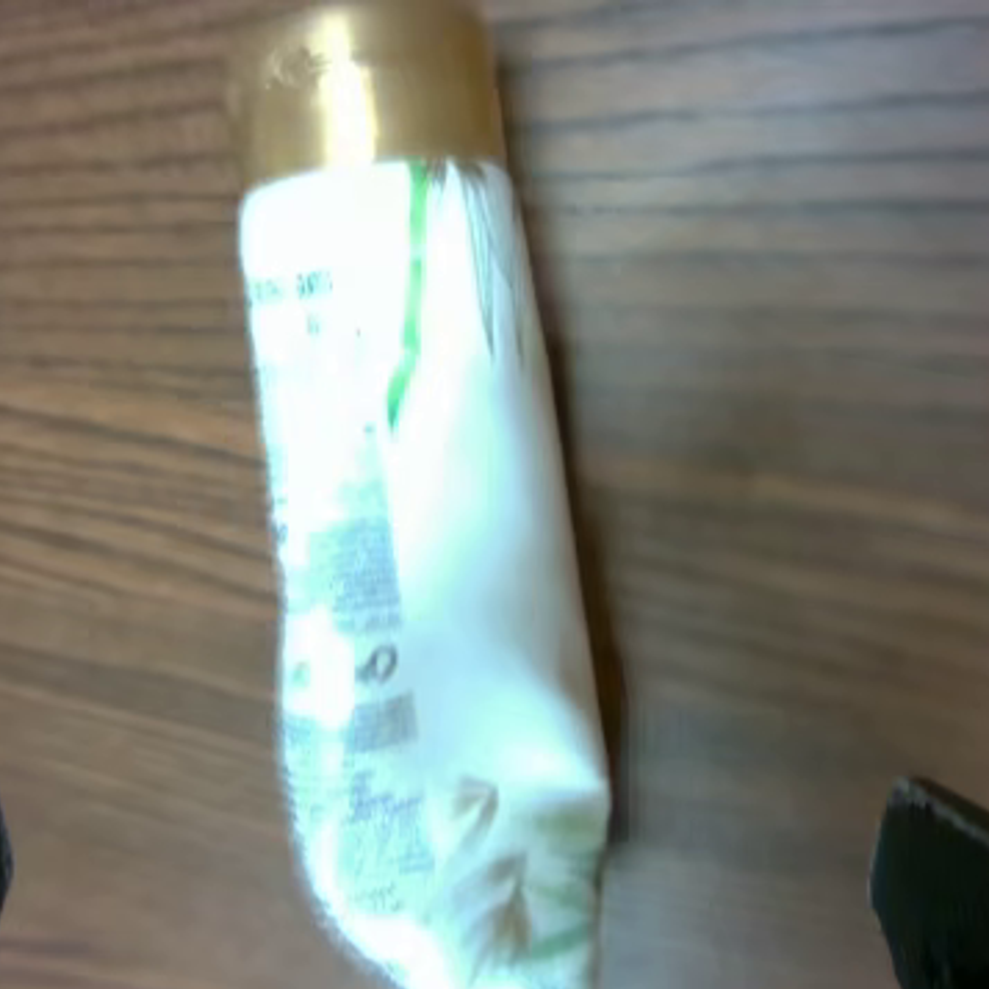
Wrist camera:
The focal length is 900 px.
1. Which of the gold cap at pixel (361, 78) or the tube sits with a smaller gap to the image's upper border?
the gold cap
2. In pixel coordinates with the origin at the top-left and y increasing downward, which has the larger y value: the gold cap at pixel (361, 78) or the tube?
the tube
